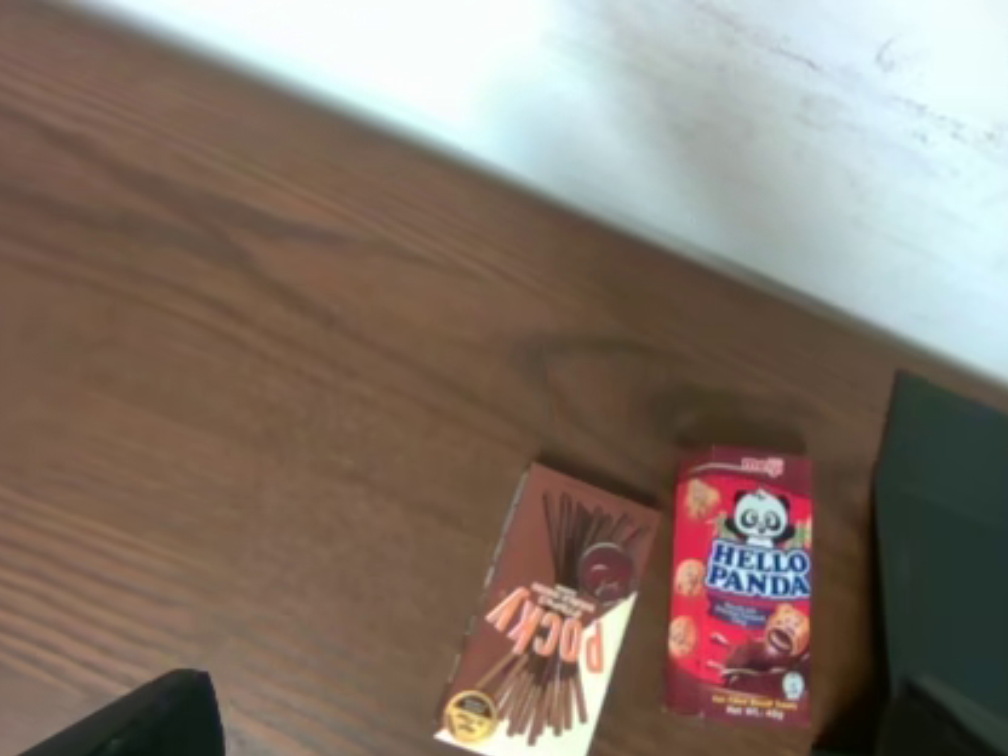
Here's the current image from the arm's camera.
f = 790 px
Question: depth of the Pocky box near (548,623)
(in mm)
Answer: About 406 millimetres.

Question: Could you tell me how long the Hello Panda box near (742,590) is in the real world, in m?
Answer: About 0.140 metres.

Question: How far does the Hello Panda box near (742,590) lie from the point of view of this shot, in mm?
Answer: About 412 millimetres.

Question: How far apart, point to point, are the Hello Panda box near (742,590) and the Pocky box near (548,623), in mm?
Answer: About 103 millimetres.

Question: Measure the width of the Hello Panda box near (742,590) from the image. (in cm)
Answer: About 7.3 centimetres.

